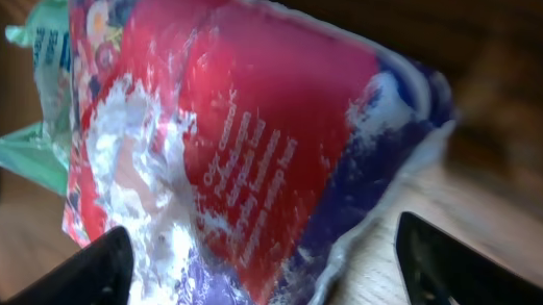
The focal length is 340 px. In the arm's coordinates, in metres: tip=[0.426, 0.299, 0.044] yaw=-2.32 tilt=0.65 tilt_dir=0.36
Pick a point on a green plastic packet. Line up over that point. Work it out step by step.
Green plastic packet: pixel (31, 151)
Going straight down, the gripper lands at: (253, 249)
Gap right in the picture ≈ -0.149 m
Gap up in the picture ≈ 0.006 m
Picture right, in the arm's axes = (cos(yaw), sin(yaw)) = (cos(-2.32), sin(-2.32)) = (-0.681, -0.732)
Picture up, in the arm's axes = (-sin(yaw), cos(yaw)) = (0.732, -0.681)
Move = gap right × picture right + gap up × picture up = -0.149 × (-0.681, -0.732) + 0.006 × (0.732, -0.681) = (0.106, 0.105) m
New position = tip + move = (0.426, 0.299) + (0.106, 0.105) = (0.532, 0.404) m
Distance to move = √(0.106² + 0.105²) = 0.149 m
Lined up before moving (within 0.02 m)? 0.149 ≥ 0.02, so no
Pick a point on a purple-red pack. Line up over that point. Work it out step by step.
Purple-red pack: pixel (255, 120)
Going straight down, the gripper lands at: (253, 249)
Gap right in the picture ≈ 0.007 m
Gap up in the picture ≈ 0.038 m
Picture right, in the arm's axes = (cos(yaw), sin(yaw)) = (cos(-2.32), sin(-2.32)) = (-0.681, -0.732)
Picture up, in the arm's axes = (-sin(yaw), cos(yaw)) = (0.732, -0.681)
Move = gap right × picture right + gap up × picture up = 0.007 × (-0.681, -0.732) + 0.038 × (0.732, -0.681) = (0.023, -0.031) m
New position = tip + move = (0.426, 0.299) + (0.023, -0.031) = (0.449, 0.268) m
Distance to move = √(0.023² + (-0.031)²) = 0.039 m
Lined up before moving (within 0.02 m)? 0.039 ≥ 0.02, so no
